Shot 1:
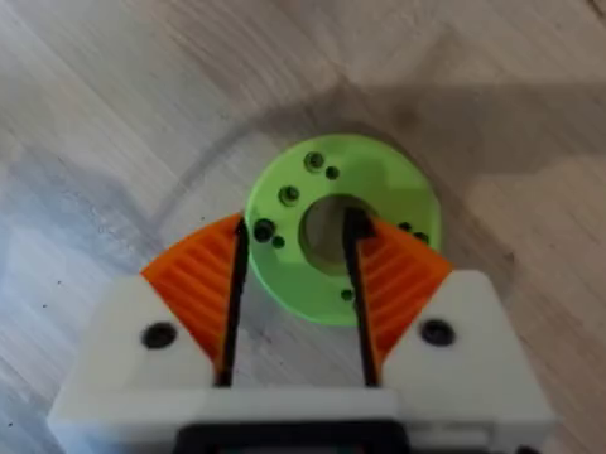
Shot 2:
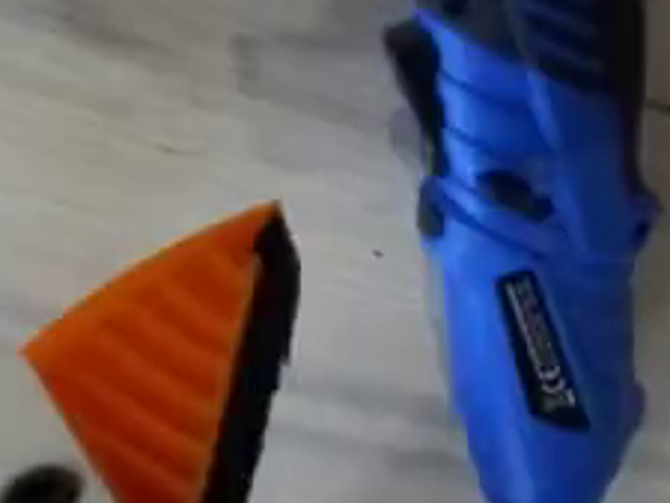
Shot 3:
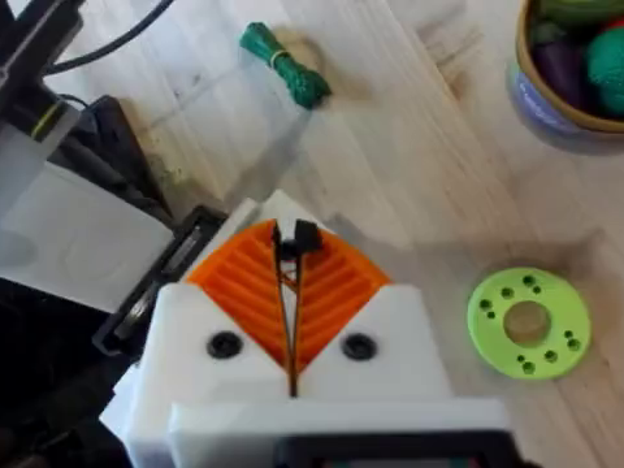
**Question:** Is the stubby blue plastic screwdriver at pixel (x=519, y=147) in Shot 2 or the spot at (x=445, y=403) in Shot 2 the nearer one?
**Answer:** stubby blue plastic screwdriver at pixel (x=519, y=147) in Shot 2

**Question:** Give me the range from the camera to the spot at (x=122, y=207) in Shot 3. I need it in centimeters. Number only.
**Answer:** 23.5

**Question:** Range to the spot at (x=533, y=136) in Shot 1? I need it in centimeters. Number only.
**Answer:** 21.2

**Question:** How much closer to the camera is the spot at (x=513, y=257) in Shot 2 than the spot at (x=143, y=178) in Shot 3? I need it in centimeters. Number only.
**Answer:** 21.9

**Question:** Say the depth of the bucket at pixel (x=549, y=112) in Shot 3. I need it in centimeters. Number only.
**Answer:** 34.9

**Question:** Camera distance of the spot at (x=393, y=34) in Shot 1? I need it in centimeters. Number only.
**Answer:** 20.9

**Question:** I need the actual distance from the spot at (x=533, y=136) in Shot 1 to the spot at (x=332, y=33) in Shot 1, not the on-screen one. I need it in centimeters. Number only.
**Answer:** 10.2

